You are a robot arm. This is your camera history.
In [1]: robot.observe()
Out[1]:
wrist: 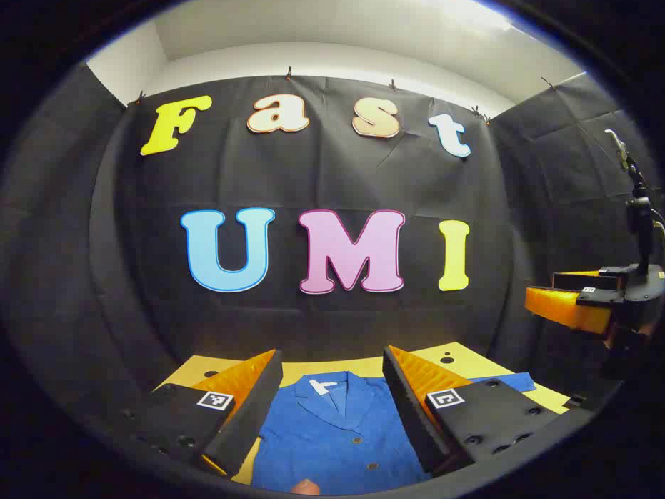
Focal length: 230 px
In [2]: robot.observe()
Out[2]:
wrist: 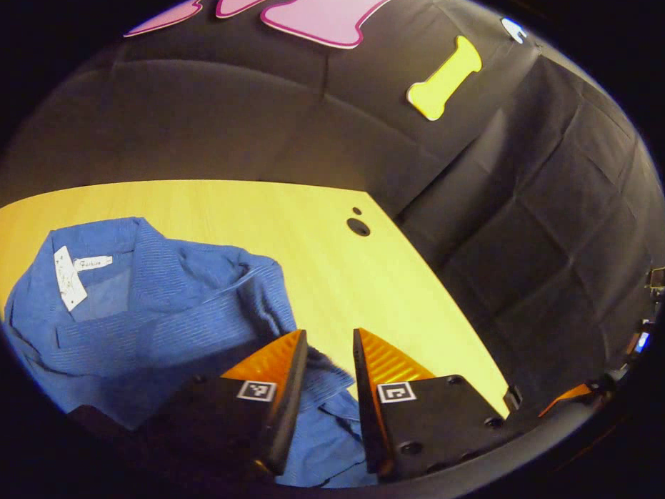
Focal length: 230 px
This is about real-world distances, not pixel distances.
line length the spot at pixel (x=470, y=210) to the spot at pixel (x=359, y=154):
17.6 in
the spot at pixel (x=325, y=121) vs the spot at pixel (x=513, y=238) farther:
the spot at pixel (x=513, y=238)
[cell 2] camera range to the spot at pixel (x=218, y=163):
12.4 in
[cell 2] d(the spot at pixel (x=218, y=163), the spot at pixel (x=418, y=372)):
15.3 in
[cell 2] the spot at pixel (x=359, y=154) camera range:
16.8 in
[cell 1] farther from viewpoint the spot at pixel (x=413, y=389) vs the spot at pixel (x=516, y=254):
the spot at pixel (x=516, y=254)
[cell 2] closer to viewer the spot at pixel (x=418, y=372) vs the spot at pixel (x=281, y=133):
the spot at pixel (x=418, y=372)
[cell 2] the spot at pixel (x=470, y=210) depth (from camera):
24.9 in
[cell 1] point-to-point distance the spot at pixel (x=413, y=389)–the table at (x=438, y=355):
33.1 in
